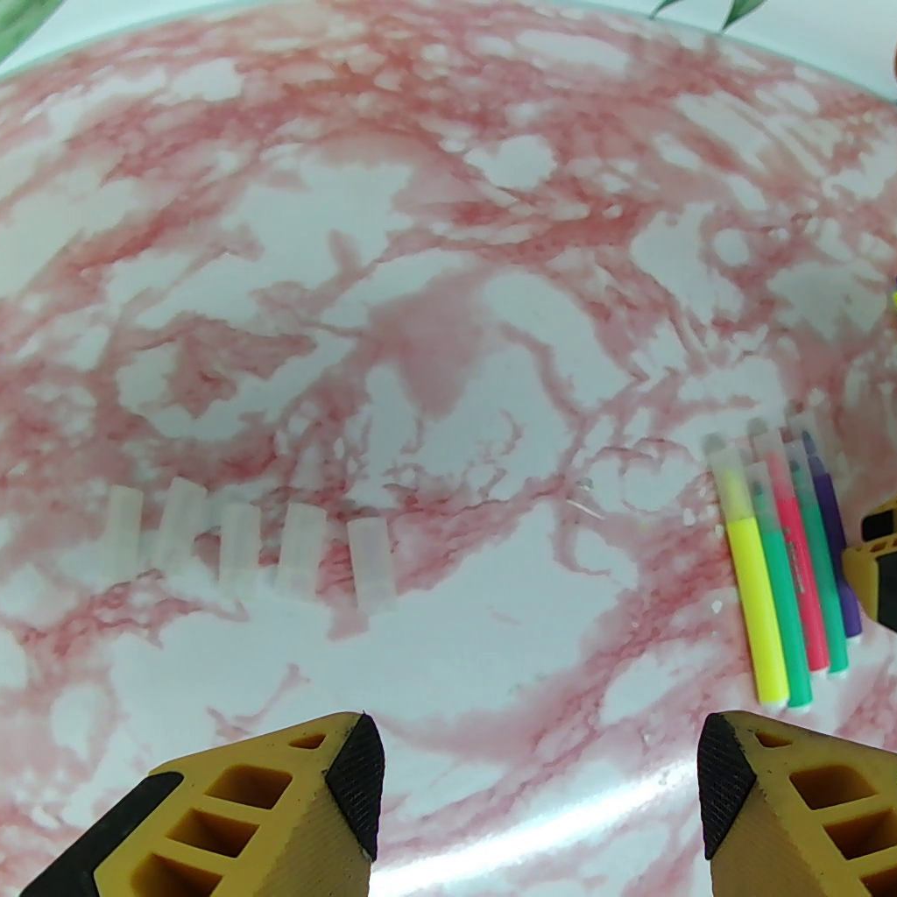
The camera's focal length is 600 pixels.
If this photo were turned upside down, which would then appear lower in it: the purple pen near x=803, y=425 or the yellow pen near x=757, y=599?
the purple pen
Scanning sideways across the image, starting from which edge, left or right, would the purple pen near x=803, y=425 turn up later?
left
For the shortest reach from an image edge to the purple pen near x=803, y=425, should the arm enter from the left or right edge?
right
